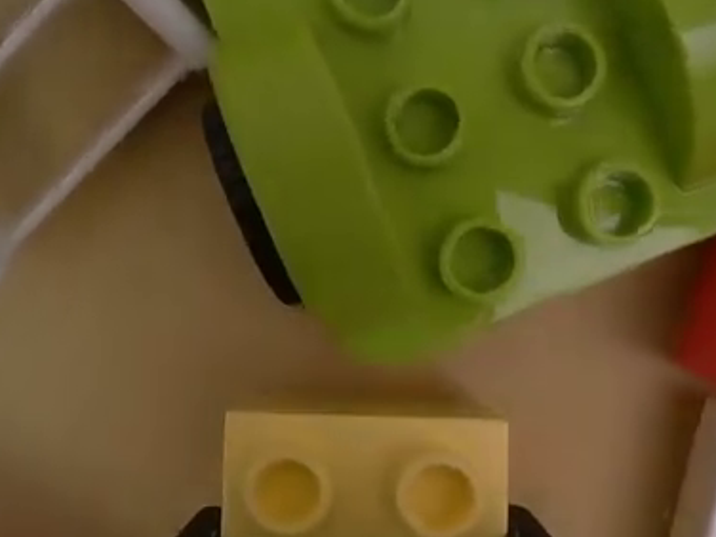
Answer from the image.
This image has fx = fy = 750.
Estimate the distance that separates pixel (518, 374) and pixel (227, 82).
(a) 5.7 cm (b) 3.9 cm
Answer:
(a) 5.7 cm
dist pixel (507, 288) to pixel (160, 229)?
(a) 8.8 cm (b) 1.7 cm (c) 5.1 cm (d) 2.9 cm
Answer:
(c) 5.1 cm
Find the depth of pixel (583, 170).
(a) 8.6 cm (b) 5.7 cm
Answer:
(a) 8.6 cm
